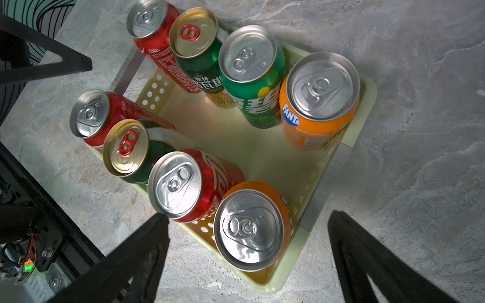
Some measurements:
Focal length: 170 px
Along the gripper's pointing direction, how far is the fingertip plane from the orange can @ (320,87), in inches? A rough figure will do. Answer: 3 in
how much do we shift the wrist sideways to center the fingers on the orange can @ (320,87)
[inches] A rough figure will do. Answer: 2 in to the right
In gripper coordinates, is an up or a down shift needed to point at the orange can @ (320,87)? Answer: up
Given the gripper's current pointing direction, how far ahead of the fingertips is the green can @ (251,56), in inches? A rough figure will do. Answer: 4 in
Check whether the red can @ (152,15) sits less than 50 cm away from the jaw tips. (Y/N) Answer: Y
